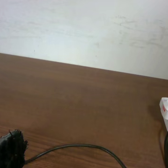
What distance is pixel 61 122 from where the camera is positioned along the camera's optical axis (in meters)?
0.350

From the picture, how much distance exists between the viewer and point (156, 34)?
0.523m

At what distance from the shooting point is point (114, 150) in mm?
289

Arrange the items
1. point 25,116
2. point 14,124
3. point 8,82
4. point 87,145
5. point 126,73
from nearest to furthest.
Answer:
point 87,145, point 14,124, point 25,116, point 8,82, point 126,73

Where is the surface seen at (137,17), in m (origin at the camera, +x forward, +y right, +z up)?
(0.515, 0.188, 0.234)

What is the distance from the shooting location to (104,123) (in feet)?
1.156

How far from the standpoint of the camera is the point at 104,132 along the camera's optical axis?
32.7cm

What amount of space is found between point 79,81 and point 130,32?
262 mm

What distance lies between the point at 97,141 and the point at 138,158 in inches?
3.33

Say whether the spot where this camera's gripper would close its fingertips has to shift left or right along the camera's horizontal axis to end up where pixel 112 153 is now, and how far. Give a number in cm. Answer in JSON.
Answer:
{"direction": "right", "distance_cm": 4.5}

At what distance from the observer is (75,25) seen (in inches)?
22.85

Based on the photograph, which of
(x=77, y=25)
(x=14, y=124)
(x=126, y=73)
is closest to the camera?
(x=14, y=124)

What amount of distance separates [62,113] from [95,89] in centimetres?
15.0

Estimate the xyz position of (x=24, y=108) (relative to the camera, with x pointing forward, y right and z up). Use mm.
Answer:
(389, -146, -60)

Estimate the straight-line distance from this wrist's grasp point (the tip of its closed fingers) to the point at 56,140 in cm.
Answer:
23.3

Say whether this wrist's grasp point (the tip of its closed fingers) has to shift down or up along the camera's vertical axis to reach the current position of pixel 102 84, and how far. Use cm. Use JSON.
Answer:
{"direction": "up", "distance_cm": 3.4}

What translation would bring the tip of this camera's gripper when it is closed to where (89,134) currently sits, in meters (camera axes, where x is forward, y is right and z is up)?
(0.227, 0.005, -0.073)

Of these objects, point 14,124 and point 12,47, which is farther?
point 12,47

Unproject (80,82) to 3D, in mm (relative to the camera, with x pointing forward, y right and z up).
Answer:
(522, -12, 4)

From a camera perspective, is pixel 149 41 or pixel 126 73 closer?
pixel 149 41

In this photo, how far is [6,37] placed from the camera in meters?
0.673

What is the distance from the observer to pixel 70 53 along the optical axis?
0.636 meters

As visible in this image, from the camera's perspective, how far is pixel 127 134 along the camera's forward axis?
12.83 inches

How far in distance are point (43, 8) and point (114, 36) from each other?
28.6 centimetres

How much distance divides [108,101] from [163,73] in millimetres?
306

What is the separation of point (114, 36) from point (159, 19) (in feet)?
0.545

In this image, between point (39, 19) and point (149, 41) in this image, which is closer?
point (149, 41)
